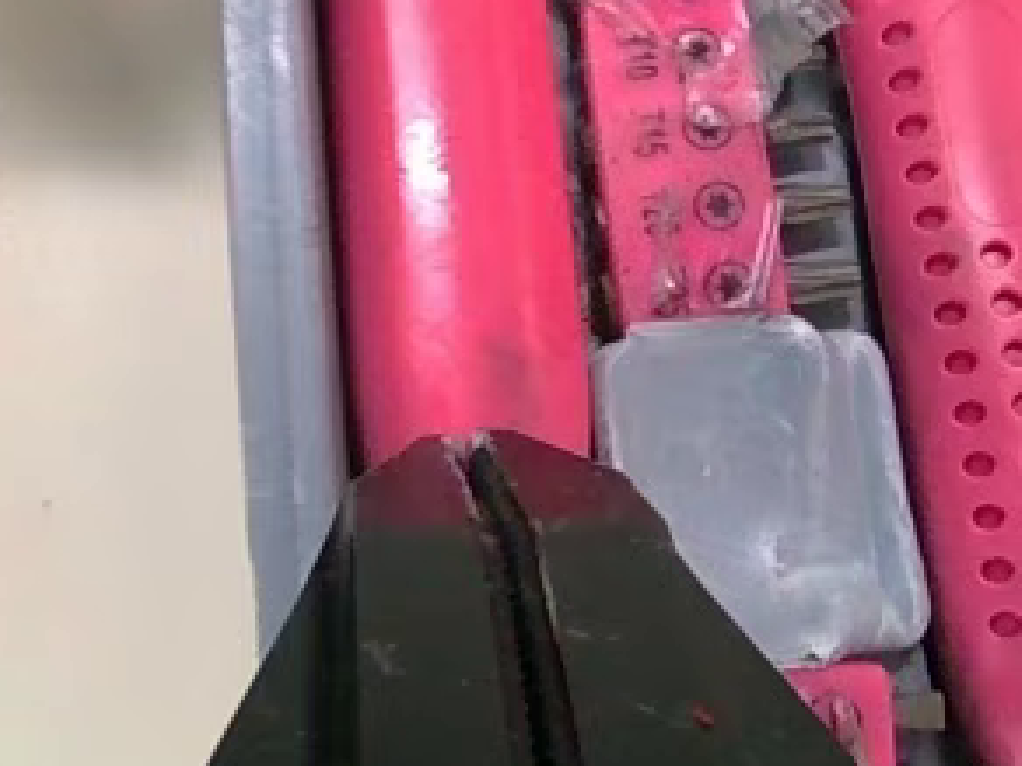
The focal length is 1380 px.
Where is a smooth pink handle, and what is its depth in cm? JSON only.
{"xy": [446, 155], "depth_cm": 12.7}
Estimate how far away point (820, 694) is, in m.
0.12
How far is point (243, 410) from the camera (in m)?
0.13
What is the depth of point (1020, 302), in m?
0.12
